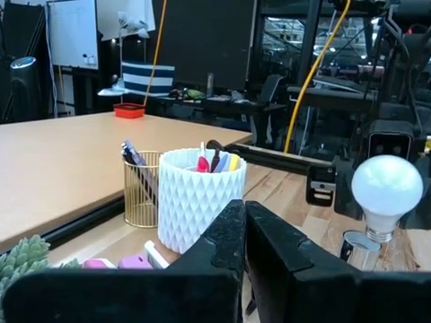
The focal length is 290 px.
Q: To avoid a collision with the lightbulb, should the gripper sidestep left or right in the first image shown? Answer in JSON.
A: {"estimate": "left"}
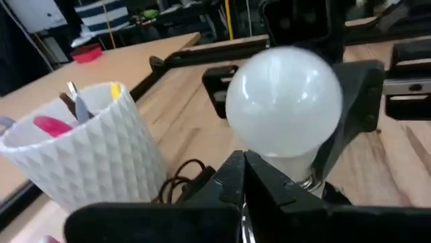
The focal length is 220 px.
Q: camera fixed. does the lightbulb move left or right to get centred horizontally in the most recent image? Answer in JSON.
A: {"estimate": "left"}
